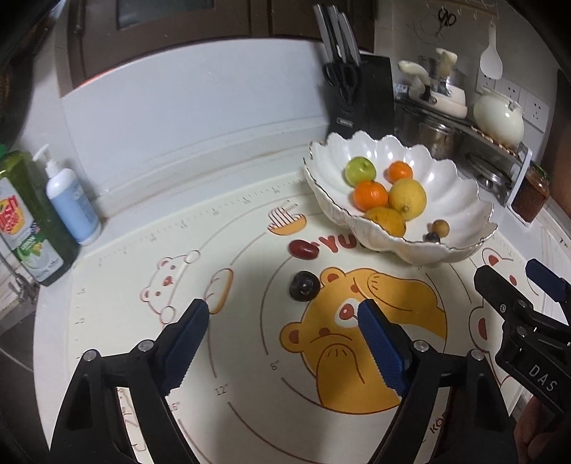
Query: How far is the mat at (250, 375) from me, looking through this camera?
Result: Roughly 15.7 cm from the viewpoint.
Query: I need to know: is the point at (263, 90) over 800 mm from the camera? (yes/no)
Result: no
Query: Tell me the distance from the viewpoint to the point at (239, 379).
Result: 15.4 cm.
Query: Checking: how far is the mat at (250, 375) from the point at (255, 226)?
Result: 18.0 cm
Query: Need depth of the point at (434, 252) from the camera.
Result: The depth is 16.2 cm.
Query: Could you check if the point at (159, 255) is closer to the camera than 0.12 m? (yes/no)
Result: no
